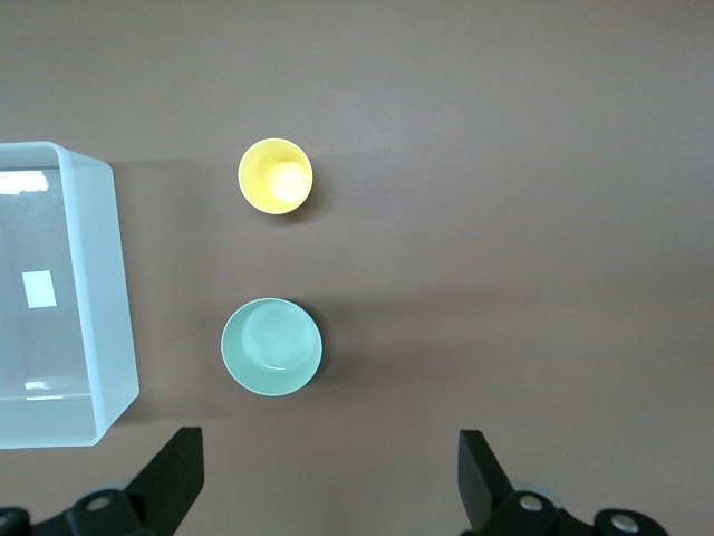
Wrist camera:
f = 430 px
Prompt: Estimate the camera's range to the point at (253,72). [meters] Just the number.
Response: 0.507

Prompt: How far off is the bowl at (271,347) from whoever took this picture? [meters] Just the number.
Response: 0.561

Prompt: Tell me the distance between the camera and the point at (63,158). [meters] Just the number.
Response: 0.426

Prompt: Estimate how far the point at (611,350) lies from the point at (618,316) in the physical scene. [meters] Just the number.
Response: 0.045

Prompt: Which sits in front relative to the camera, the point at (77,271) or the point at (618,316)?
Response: point at (77,271)

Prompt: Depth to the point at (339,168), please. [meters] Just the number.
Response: 0.524

